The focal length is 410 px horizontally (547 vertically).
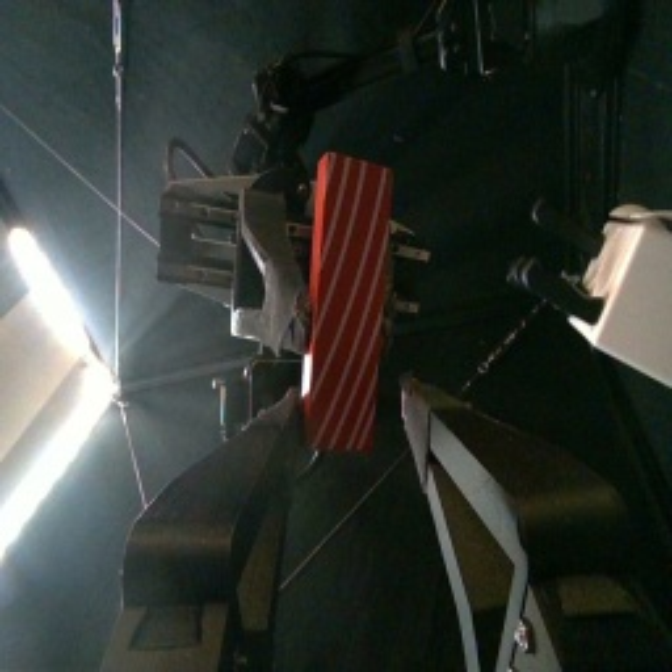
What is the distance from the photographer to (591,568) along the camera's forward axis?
0.071 meters

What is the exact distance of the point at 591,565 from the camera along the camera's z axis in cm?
7.1

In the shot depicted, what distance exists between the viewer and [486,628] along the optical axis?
99 mm

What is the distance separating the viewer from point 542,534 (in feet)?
0.233
